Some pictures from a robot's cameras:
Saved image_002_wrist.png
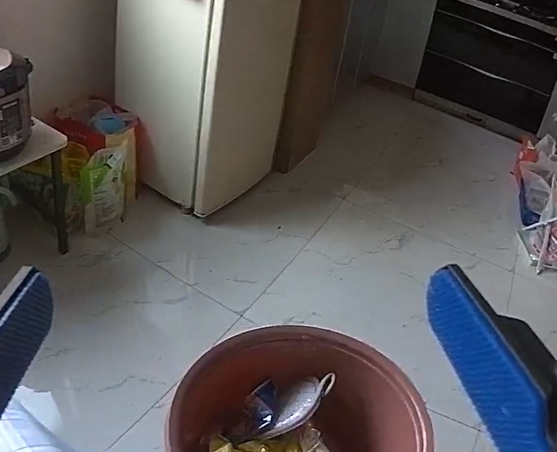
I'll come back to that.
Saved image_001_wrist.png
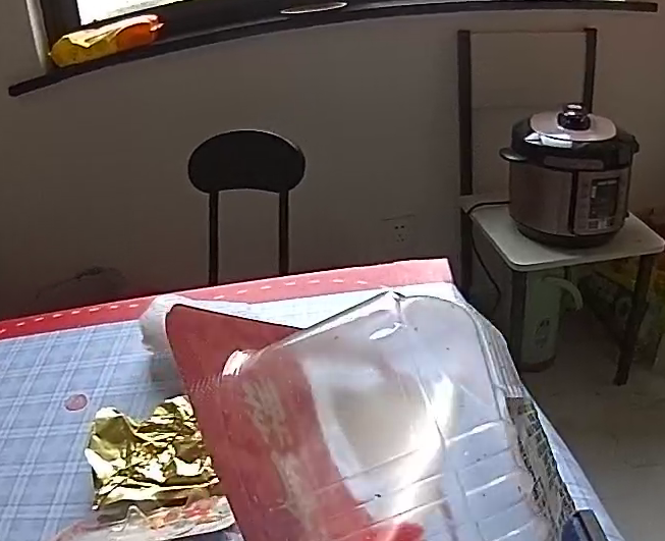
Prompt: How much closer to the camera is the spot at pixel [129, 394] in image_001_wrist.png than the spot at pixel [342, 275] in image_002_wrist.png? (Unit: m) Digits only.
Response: 1.04

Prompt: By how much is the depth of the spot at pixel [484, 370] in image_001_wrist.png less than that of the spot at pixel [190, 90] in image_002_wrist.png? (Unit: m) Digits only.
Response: 1.32

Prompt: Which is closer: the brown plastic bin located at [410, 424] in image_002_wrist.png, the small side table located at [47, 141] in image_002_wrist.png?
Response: brown plastic bin

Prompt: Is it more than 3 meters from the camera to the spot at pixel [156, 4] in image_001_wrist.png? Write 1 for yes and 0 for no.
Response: 0

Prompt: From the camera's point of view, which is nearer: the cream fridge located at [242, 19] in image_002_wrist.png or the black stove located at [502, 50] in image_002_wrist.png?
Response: cream fridge

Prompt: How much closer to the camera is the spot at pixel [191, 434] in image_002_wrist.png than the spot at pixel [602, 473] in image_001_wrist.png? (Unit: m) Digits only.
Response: 0.83

